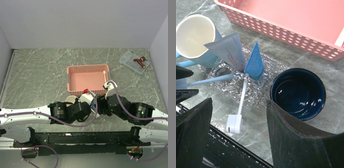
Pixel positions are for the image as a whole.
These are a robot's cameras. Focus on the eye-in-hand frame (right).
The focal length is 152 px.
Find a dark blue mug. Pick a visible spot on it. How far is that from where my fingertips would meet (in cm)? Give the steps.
Where the fingertips would meet: at (238, 102), depth ≈ 14.9 cm
Dark blue mug: at (298, 92), depth ≈ 32.5 cm
Ahead = object depth - fingertip depth = 32.5 - 14.9 = 17.6 cm
Right of the fingertips ≈ 12.2 cm
Down from the fingertips ≈ 0.2 cm
Straight-line distance = √(ahead² + right² + down²) = √(17.6² + 12.2² + 0.2²) = 21.4 cm
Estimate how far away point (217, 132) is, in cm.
35.5
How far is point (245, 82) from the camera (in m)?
0.283
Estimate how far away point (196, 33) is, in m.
0.306
